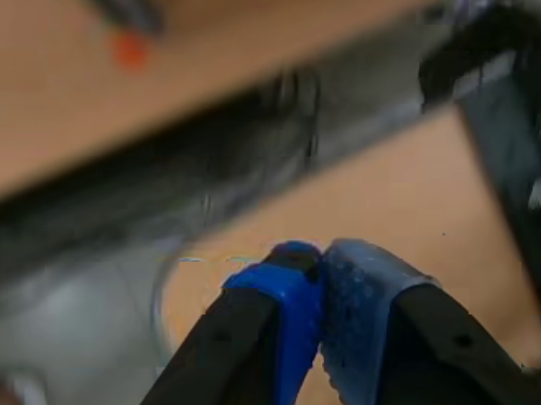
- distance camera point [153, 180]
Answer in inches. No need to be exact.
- 27 inches
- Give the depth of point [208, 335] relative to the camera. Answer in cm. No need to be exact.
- 9 centimetres
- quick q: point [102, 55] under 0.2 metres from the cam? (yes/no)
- No
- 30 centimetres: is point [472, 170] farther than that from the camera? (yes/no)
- Yes
